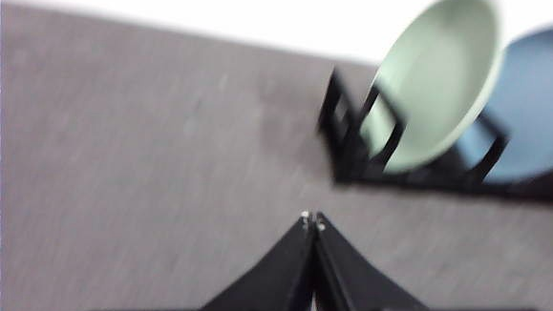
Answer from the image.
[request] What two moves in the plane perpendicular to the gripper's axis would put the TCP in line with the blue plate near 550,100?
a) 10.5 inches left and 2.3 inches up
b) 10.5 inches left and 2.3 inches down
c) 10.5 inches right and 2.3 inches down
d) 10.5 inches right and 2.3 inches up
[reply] c
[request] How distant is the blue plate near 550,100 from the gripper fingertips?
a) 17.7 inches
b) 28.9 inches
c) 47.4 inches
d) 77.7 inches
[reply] a
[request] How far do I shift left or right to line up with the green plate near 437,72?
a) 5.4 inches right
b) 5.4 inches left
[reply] a
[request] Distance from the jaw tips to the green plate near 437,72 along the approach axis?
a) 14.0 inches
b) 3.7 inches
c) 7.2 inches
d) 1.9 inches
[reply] a
